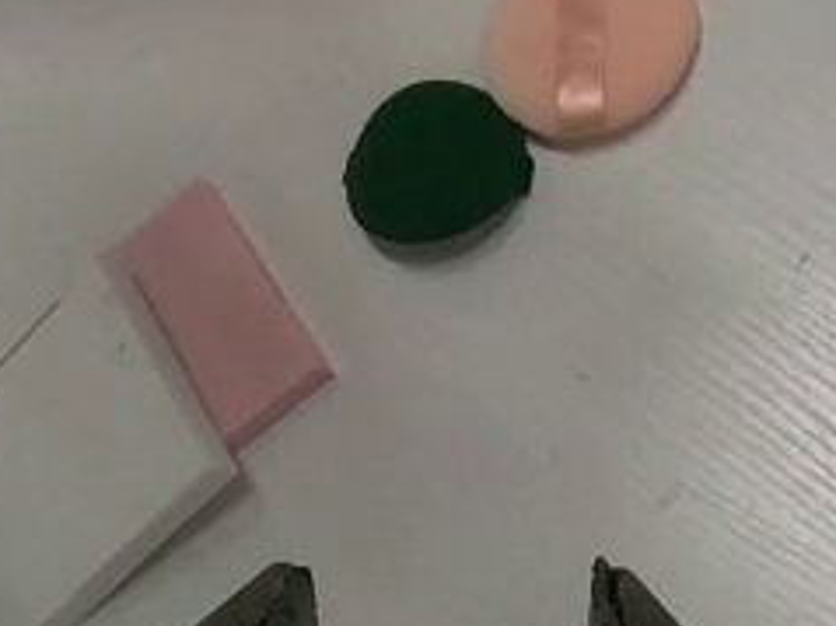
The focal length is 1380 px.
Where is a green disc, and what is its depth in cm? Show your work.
Position in the image: (442, 162)
Edges: (357, 221), (502, 112)
Apparent size = √((502 − 357)² + (221 − 112)²) = 181 px
Real size ≈ 4.9 cm
Depth = focal length × real size / apparent size = 1380 × 4.9 / 181 = 37.4 cm
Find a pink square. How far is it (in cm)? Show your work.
Position in the image: (253, 365)
Edges: (172, 345), (271, 279)
Apparent size = √((271 − 172)² + (345 − 279)²) = 119 px
Real size ≈ 3.4 cm
Depth = focal length × real size / apparent size = 1380 × 3.4 / 119 = 39.4 cm
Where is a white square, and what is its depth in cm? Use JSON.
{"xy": [82, 445], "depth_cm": 37.2}
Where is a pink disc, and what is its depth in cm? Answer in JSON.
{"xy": [596, 33], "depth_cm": 36.3}
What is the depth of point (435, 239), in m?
0.366
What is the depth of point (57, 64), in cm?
43.5
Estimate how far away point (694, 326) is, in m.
0.346
